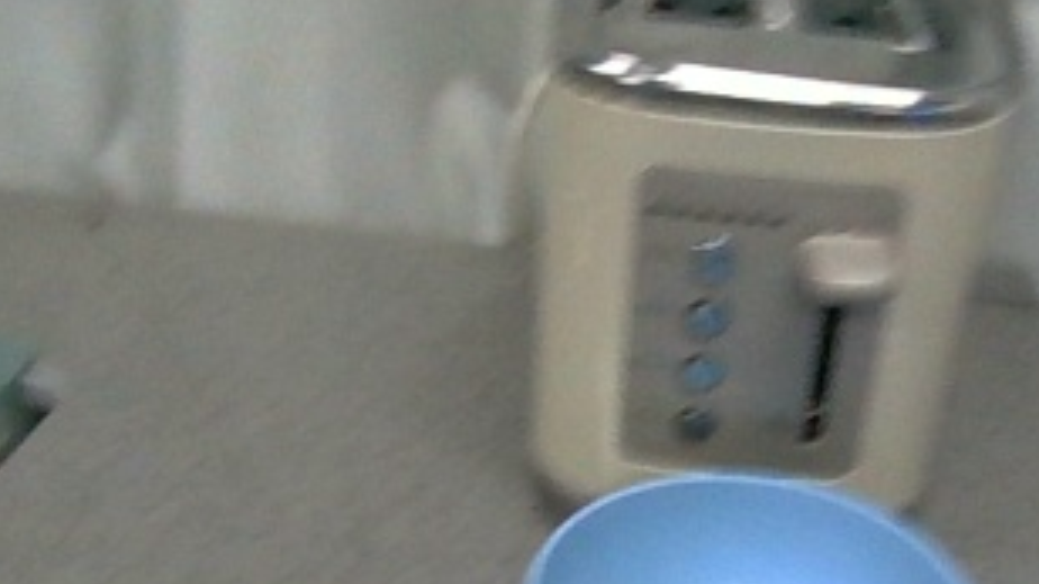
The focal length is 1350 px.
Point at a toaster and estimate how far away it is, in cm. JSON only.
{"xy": [770, 106], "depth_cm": 41.1}
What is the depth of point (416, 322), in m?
0.655
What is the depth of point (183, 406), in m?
0.580
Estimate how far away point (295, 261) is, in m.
0.706
